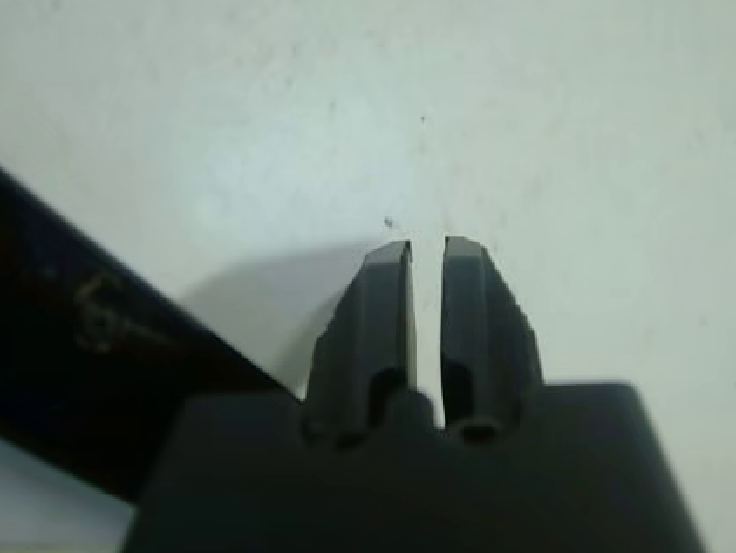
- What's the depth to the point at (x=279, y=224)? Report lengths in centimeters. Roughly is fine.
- The depth is 11 cm.
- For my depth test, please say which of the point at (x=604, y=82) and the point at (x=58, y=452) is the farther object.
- Probably the point at (x=604, y=82).
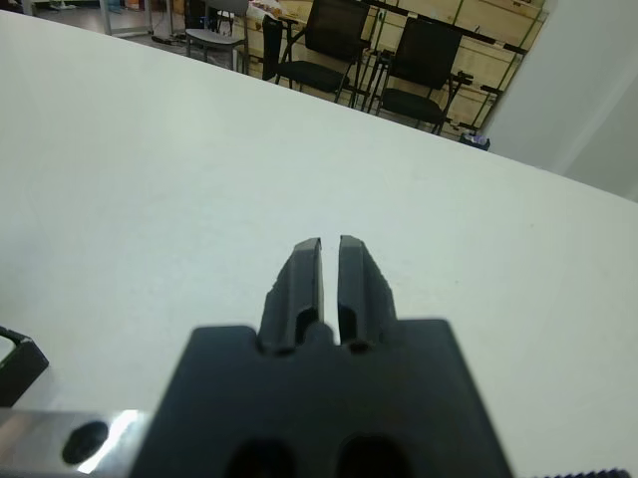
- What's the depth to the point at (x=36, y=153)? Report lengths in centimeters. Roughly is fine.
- The depth is 24 cm.
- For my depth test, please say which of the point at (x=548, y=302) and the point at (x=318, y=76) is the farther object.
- Probably the point at (x=318, y=76).
